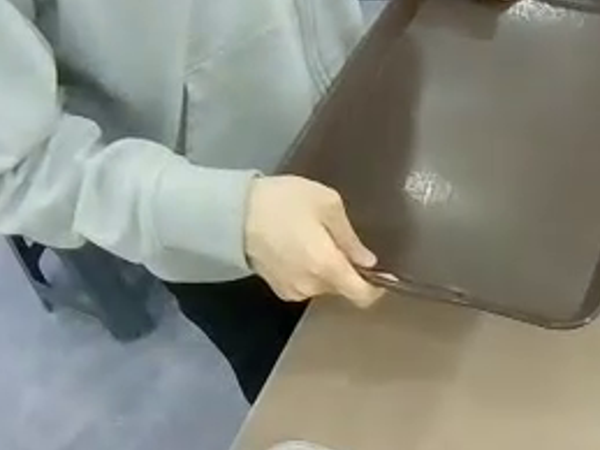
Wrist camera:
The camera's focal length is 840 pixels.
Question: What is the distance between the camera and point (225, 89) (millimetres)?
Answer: About 711 millimetres.

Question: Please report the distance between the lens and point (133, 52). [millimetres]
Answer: About 648 millimetres.

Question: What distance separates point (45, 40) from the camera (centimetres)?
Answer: About 61.7 centimetres.

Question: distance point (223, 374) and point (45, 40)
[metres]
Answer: About 1.260 metres.

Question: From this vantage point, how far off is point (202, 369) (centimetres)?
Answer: About 180.5 centimetres.

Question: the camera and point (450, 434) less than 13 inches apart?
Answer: Nope.

